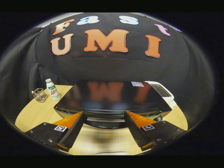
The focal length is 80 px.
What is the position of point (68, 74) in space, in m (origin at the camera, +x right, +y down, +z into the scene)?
(-0.456, -0.124, 0.713)

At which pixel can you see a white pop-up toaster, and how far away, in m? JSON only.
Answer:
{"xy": [162, 92], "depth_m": 0.395}

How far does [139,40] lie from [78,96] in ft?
2.21

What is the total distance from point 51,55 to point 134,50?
2.853ft

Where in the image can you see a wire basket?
(39, 95)

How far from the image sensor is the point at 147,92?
0.29 meters

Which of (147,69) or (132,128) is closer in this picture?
(132,128)

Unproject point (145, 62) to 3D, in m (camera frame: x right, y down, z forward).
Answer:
(0.317, -0.226, 0.639)

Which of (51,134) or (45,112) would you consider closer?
(51,134)

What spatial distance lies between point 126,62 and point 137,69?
0.13m

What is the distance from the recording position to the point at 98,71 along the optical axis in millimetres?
693

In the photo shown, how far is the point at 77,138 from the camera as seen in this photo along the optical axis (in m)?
0.21

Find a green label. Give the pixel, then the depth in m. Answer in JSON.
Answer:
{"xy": [52, 89], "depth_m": 0.406}

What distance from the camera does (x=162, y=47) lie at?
1.786 feet

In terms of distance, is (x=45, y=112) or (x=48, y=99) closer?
(x=45, y=112)

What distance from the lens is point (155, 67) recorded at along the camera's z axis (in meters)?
0.66

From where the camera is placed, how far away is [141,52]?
0.59m

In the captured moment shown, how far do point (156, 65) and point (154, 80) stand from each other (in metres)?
0.19

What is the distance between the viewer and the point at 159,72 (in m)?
0.68

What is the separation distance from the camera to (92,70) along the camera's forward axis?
691 millimetres

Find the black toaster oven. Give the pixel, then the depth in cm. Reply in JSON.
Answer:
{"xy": [111, 95], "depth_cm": 25.4}
